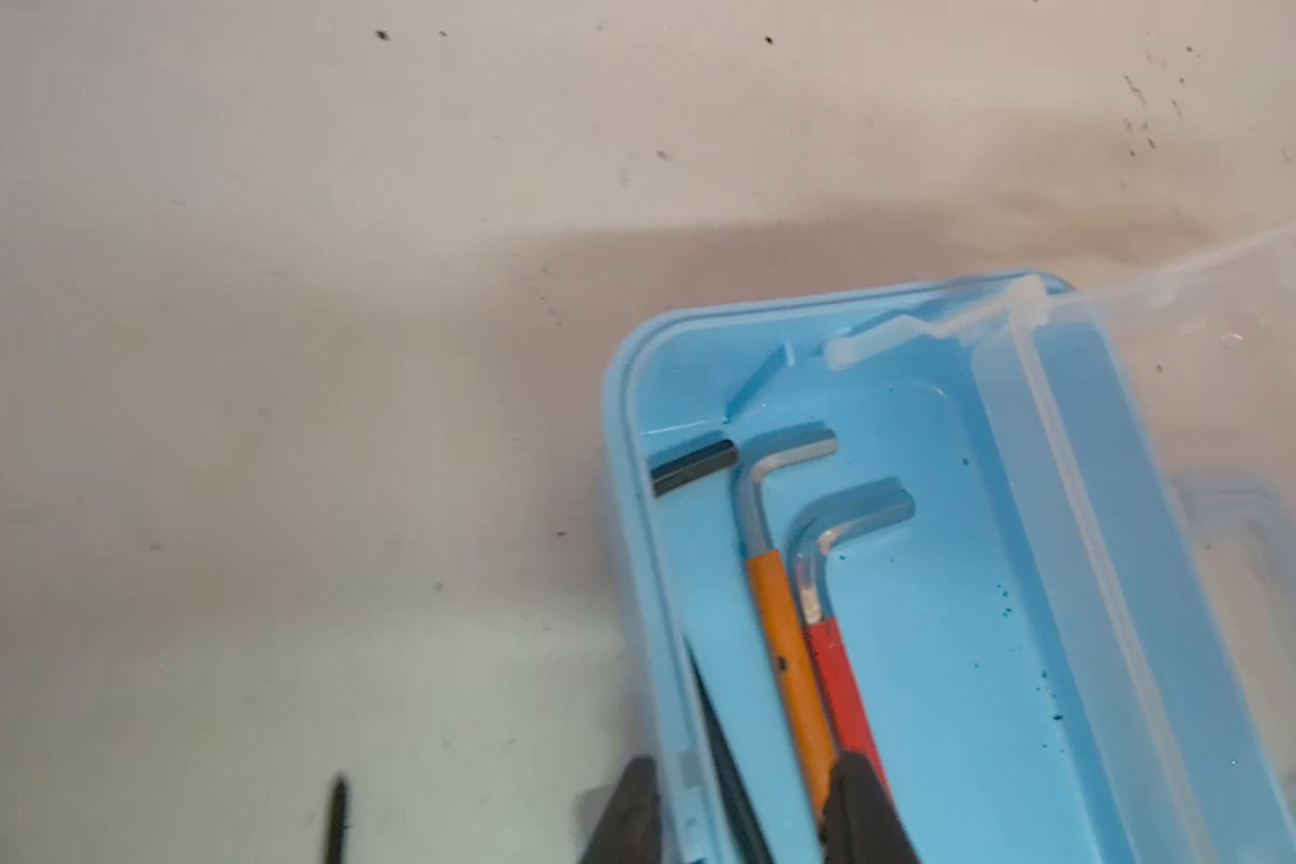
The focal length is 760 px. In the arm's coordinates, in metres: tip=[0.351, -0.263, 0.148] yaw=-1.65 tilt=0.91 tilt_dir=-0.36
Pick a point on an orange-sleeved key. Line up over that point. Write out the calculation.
Orange-sleeved key: pixel (779, 636)
Spot straight below the gripper: (566, 761)
Gap right in the picture ≈ 0.060 m
Gap up in the picture ≈ 0.031 m
Picture right, in the arm's axes = (cos(yaw), sin(yaw)) = (cos(-1.65), sin(-1.65)) = (-0.079, -0.997)
Picture up, in the arm's axes = (-sin(yaw), cos(yaw)) = (0.997, -0.079)
Move = gap right * picture right + gap up * picture up = 0.060 * (-0.079, -0.997) + 0.031 * (0.997, -0.079) = (0.026, -0.062) m
New position = tip + move = (0.351, -0.263) + (0.026, -0.062) = (0.377, -0.325) m
Distance to move = sqrt(0.026^2 + (-0.062)^2) = 0.067 m
Lined up already (within 0.02 m)? 0.067 >= 0.02, so no
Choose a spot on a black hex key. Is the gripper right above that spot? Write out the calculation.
Black hex key: pixel (694, 466)
Spot straight below the gripper: (566, 761)
Gap right in the picture ≈ 0.032 m
Gap up in the picture ≈ 0.079 m
Picture right, in the arm's axes = (cos(yaw), sin(yaw)) = (cos(-1.65), sin(-1.65)) = (-0.079, -0.997)
Picture up, in the arm's axes = (-sin(yaw), cos(yaw)) = (0.997, -0.079)
Move = gap right * picture right + gap up * picture up = 0.032 * (-0.079, -0.997) + 0.079 * (0.997, -0.079) = (0.076, -0.038) m
New position = tip + move = (0.351, -0.263) + (0.076, -0.038) = (0.427, -0.301) m
Distance to move = sqrt(0.076^2 + (-0.038)^2) = 0.085 m
Lined up (within 0.02 m)? 0.085 >= 0.02, so no
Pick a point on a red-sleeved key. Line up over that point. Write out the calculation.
Red-sleeved key: pixel (845, 695)
Spot straight below the gripper: (566, 761)
Gap right in the picture ≈ 0.082 m
Gap up in the picture ≈ 0.016 m
Picture right, in the arm's axes = (cos(yaw), sin(yaw)) = (cos(-1.65), sin(-1.65)) = (-0.079, -0.997)
Picture up, in the arm's axes = (-sin(yaw), cos(yaw)) = (0.997, -0.079)
Move = gap right * picture right + gap up * picture up = 0.082 * (-0.079, -0.997) + 0.016 * (0.997, -0.079) = (0.009, -0.083) m
New position = tip + move = (0.351, -0.263) + (0.009, -0.083) = (0.360, -0.346) m
Distance to move = sqrt(0.009^2 + (-0.083)^2) = 0.083 m
Lined up already (within 0.02 m)? 0.083 >= 0.02, so no
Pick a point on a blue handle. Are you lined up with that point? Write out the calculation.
Blue handle: pixel (1278, 625)
Spot straight below the gripper: (566, 761)
Gap right in the picture ≈ 0.278 m
Gap up in the picture ≈ 0.040 m
Picture right, in the arm's axes = (cos(yaw), sin(yaw)) = (cos(-1.65), sin(-1.65)) = (-0.079, -0.997)
Picture up, in the arm's axes = (-sin(yaw), cos(yaw)) = (0.997, -0.079)
Move = gap right * picture right + gap up * picture up = 0.278 * (-0.079, -0.997) + 0.040 * (0.997, -0.079) = (0.018, -0.280) m
New position = tip + move = (0.351, -0.263) + (0.018, -0.280) = (0.369, -0.543) m
Distance to move = sqrt(0.018^2 + (-0.280)^2) = 0.281 m
Lined up (within 0.02 m)? 0.281 >= 0.02, so no
